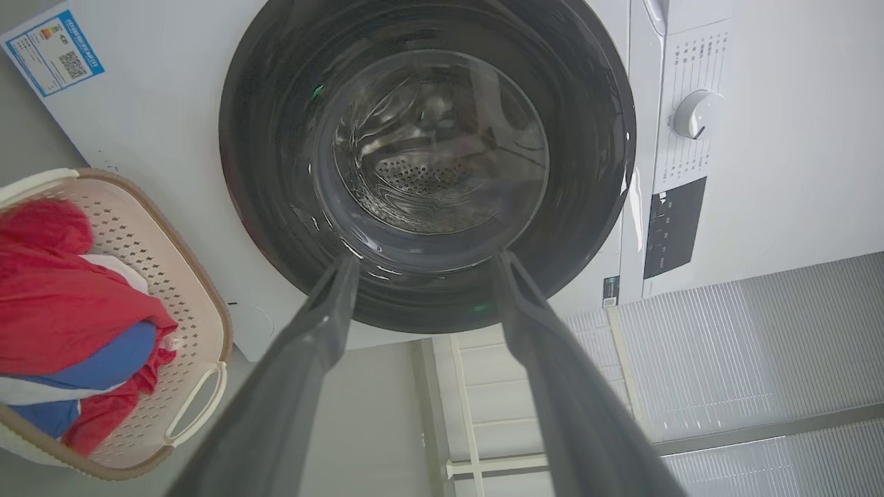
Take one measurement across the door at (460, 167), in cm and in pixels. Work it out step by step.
Real size ~ 49.1 cm
Opposite edges: (223, 167), (632, 167)
Size in pixels = 632 - 223 = 409 px
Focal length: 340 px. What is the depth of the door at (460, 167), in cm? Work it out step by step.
Depth = focal length * real size / size in pixels = 340 * 49.1 / 409 = 40.8 cm
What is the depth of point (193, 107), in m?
0.397
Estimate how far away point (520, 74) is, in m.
0.376
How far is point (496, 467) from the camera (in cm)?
173.3
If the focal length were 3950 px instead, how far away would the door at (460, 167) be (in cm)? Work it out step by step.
Depth = focal length * real size / size in pixels = 3950 * 49.1 / 409 = 474.2 cm
